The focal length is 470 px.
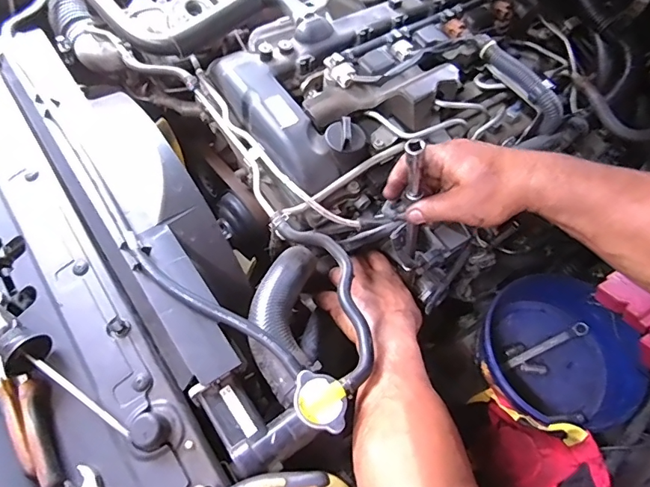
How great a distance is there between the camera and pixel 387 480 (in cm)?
32.9

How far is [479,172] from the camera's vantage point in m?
0.395

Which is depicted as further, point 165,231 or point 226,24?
point 226,24

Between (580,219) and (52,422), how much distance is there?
51.3cm

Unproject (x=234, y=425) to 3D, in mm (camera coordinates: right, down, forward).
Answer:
(-81, 164, 417)

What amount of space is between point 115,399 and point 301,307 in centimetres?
33.3

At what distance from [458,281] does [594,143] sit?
0.848 feet

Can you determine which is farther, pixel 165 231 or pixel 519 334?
pixel 519 334

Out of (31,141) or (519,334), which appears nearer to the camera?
(31,141)

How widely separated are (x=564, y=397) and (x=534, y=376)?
0.045 meters

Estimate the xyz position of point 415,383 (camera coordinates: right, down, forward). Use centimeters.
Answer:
(8.3, 12.9, 42.4)

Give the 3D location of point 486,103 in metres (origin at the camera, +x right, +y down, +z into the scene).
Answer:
(0.220, -0.191, 0.636)

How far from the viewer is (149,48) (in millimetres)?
587

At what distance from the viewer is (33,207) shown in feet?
1.753

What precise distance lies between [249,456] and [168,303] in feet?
0.535

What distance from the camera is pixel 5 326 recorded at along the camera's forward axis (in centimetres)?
45.5

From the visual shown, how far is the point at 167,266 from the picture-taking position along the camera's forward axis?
0.477 meters

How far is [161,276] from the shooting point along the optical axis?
462 mm

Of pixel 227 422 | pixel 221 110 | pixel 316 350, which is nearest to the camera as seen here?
pixel 227 422

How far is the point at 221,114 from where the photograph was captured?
1.966 ft

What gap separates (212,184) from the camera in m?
0.880

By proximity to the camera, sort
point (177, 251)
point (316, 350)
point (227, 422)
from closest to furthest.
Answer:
point (227, 422), point (177, 251), point (316, 350)

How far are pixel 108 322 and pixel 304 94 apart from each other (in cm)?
36.1
